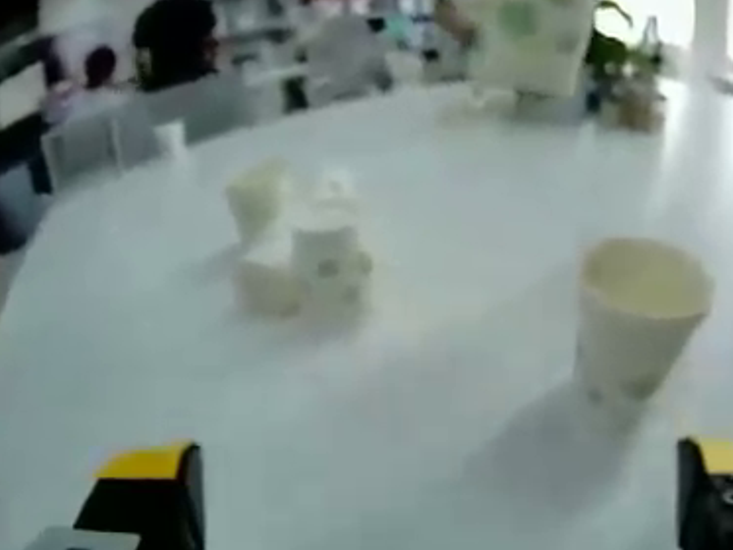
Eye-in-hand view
1. What distance separates the single cup at [639, 317] from the camera, in centimeters?
15.1 cm
2. How far does the single cup at [639, 317] sit from pixel [223, 494], in centimeters?
23.4 cm
3. distance from camera to pixel [223, 494], in centimeters?
20.7 cm
